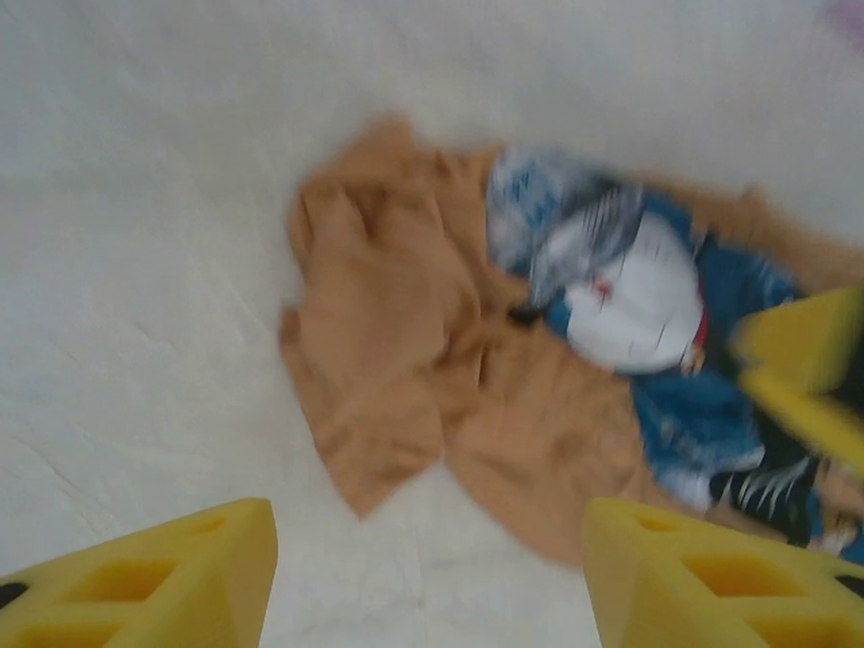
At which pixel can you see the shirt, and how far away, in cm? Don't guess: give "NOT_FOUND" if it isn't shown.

(405,363), 27.7 cm

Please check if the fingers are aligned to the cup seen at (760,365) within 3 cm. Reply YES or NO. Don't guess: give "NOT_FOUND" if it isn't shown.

NOT_FOUND

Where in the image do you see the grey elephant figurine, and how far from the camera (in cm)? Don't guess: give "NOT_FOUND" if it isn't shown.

NOT_FOUND

